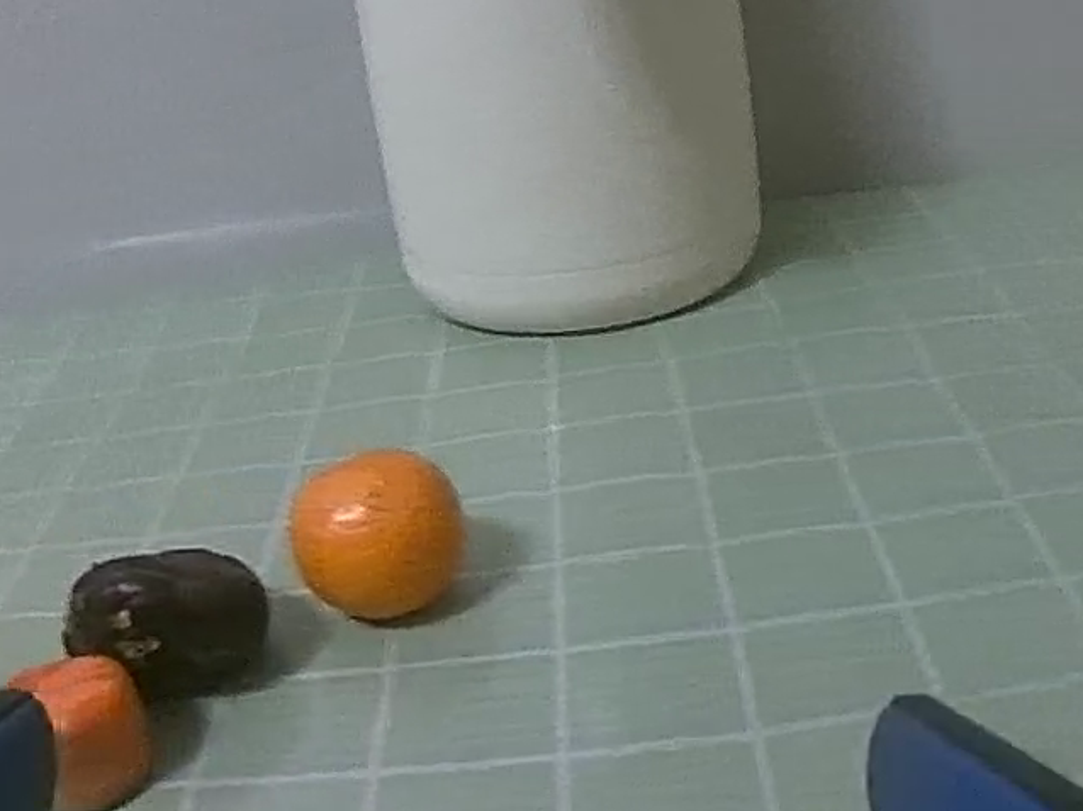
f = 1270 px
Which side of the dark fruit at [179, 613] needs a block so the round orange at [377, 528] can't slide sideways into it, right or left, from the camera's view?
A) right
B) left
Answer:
A
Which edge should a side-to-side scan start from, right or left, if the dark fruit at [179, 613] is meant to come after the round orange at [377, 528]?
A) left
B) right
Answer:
B
